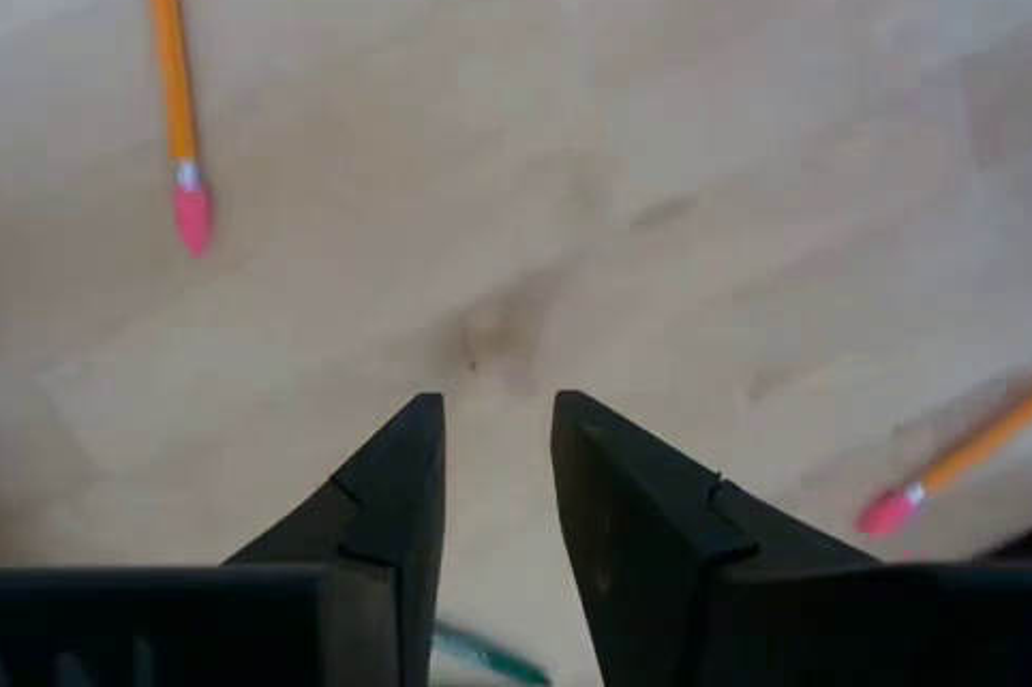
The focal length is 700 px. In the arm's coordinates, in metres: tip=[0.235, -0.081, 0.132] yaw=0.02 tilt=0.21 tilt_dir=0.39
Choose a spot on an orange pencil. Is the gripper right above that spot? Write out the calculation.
Orange pencil: pixel (189, 195)
Spot straight below the gripper: (381, 258)
Error right in the picture ≈ -0.063 m
Error up in the picture ≈ 0.024 m
Picture right, in the arm's axes = (cos(yaw), sin(yaw)) = (cos(0.02), sin(0.02)) = (1.000, 0.020)
Picture up, in the arm's axes = (-sin(yaw), cos(yaw)) = (-0.020, 1.000)
Move = error right × picture right + error up × picture up = -0.063 × (1.000, 0.020) + 0.024 × (-0.020, 1.000) = (-0.063, 0.023) m
Target = tip + move = (0.235, -0.081) + (-0.063, 0.023) = (0.172, -0.058) m
Distance to move = √((-0.063)² + 0.023²) = 0.067 m
Lined up (within 0.02 m)? 0.067 ≥ 0.02, so no
